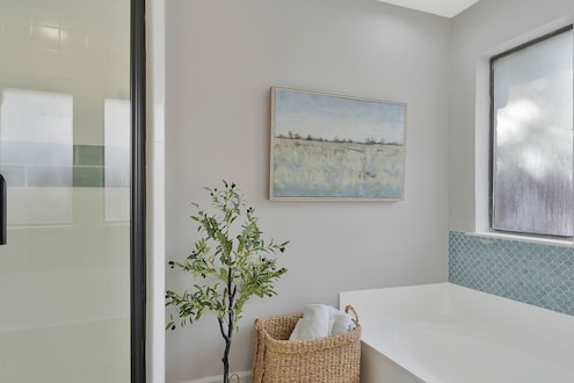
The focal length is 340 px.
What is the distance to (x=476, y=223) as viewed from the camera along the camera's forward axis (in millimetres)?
2437

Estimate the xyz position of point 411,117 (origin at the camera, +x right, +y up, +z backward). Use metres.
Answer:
(0.91, 0.54, -2.51)

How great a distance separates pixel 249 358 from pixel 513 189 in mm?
2026

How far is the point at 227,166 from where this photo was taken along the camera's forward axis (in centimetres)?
202

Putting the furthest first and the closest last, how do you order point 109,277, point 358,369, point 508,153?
point 508,153
point 358,369
point 109,277

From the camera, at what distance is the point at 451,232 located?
8.60 ft

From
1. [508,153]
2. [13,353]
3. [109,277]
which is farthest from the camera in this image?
[508,153]

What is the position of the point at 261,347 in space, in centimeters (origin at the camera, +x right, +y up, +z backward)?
(-14, -85, -185)

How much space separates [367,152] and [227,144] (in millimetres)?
928

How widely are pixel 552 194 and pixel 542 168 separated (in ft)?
0.56

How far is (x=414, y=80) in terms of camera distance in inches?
99.5

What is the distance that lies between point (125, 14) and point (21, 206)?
0.85m

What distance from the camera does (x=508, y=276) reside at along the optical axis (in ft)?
7.16

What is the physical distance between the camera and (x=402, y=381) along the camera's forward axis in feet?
5.53

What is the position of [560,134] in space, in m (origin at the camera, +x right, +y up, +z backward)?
(1.61, 0.34, -2.02)

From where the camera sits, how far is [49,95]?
48.1 inches

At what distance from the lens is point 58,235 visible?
127cm

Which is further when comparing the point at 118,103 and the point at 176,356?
the point at 176,356

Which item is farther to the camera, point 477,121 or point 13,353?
point 477,121

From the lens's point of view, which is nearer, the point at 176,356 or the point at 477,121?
the point at 176,356

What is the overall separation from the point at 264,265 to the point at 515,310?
159cm

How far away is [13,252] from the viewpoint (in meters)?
1.14

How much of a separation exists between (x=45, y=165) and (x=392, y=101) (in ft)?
6.75
